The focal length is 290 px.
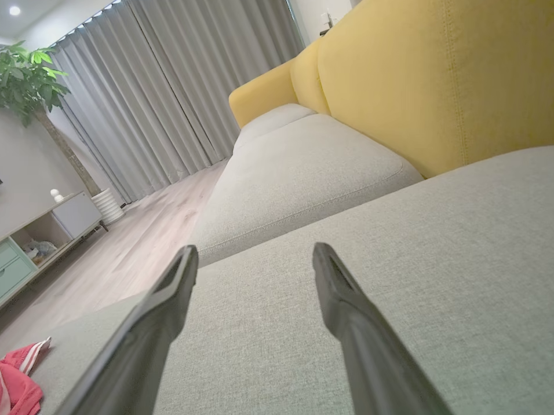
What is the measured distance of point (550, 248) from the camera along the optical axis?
244mm

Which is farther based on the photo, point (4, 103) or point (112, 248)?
point (4, 103)

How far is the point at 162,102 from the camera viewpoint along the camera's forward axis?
134.58 inches

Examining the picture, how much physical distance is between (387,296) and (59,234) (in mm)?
2909

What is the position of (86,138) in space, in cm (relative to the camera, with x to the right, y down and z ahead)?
(-242.3, -88.6, 349.0)

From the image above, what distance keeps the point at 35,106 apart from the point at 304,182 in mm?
3471

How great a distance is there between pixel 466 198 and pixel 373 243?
0.126 m

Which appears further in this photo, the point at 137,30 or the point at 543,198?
the point at 137,30

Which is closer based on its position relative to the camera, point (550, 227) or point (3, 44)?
point (550, 227)

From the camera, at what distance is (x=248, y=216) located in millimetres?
649

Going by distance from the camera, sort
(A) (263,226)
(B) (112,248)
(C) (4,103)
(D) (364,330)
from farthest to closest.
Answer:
(C) (4,103) → (B) (112,248) → (A) (263,226) → (D) (364,330)

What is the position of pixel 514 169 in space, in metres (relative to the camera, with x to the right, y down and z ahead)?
(0.298, -0.047, 0.381)

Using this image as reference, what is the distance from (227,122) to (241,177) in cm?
282.3

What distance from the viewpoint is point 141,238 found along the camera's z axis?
2115mm

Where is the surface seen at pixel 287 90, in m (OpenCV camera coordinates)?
(0.083, -1.035, 2.640)

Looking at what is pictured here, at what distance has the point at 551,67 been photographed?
481 millimetres

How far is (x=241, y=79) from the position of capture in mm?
3394

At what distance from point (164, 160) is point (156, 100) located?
0.719 metres

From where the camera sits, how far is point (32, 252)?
211.5 cm

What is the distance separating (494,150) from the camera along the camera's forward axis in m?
0.537

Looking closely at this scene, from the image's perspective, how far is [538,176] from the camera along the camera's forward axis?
34.7 cm

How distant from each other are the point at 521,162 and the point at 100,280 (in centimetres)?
199.0

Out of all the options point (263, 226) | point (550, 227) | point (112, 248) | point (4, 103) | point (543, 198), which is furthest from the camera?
point (4, 103)
